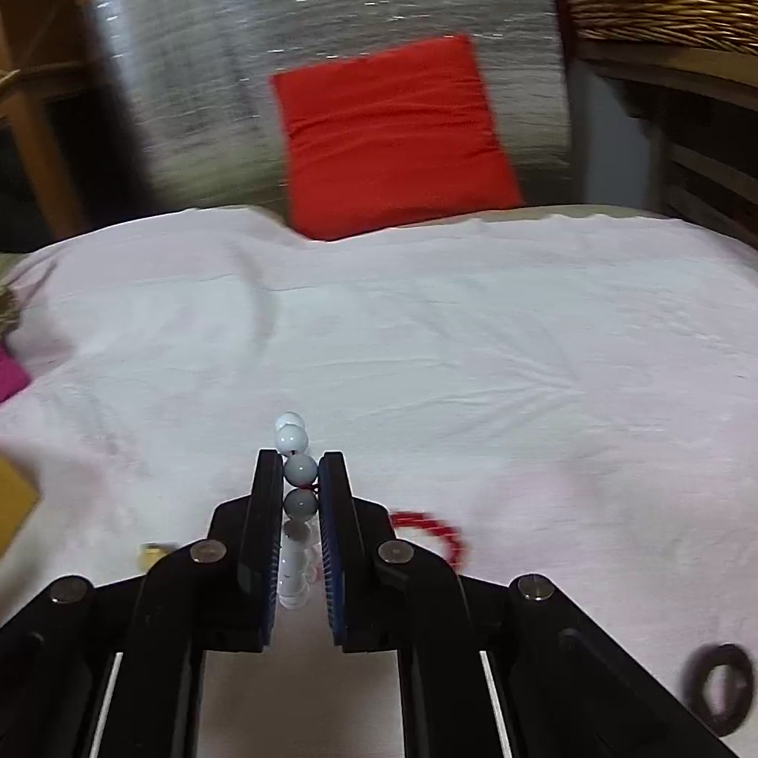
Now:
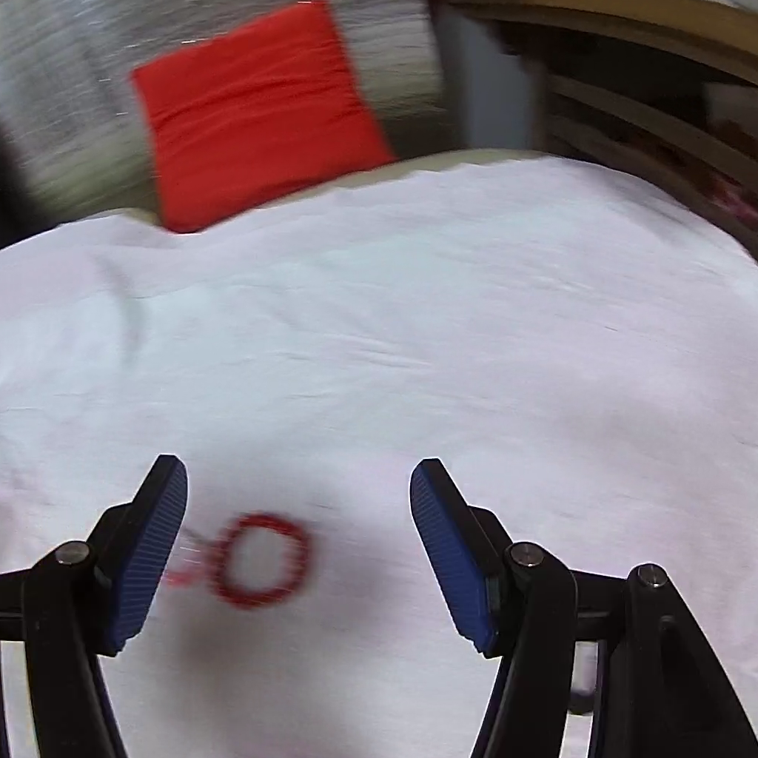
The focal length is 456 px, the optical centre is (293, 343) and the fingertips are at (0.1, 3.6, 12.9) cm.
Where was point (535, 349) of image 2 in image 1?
[673, 386]
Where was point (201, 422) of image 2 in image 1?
[338, 413]
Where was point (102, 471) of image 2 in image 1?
[217, 449]
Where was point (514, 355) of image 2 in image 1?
[654, 388]
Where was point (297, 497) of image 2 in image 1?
[447, 498]
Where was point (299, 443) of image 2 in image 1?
[450, 445]
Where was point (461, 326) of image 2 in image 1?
[606, 357]
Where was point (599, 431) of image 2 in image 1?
[732, 468]
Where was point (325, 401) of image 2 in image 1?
[477, 408]
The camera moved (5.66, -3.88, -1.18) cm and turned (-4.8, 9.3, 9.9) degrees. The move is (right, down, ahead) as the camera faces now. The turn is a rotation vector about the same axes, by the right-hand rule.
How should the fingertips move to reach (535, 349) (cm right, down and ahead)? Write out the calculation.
Match in image 1: (673, 386)
Lens distortion: too large to triangulate
Depth ≈ 29.2 cm
Right of the camera ≈ 17.3 cm
Down from the camera ≈ 0.5 cm
Offset = (right, down, depth) − fingertips = (17.3, 0.5, 29.2) − (0.1, 3.6, 12.9) = (17.2, -3.1, 16.3) cm
Between the fingers? no
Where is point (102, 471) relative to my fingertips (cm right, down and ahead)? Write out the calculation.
Match in image 1: (217, 449)
Lens distortion: too large to triangulate
Depth ≈ 33.0 cm
Right of the camera ≈ -15.2 cm
Down from the camera ≈ 10.2 cm
Offset = (right, down, depth) − fingertips = (-15.2, 10.2, 33.0) − (0.1, 3.6, 12.9) = (-15.3, 6.6, 20.1) cm
Between the fingers? no
